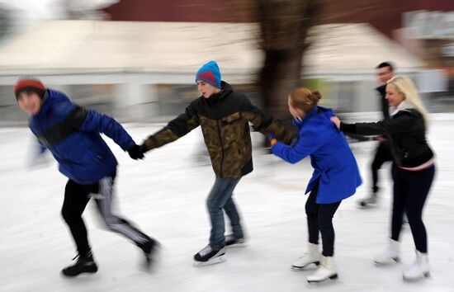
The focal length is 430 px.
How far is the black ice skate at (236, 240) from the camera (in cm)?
341.0
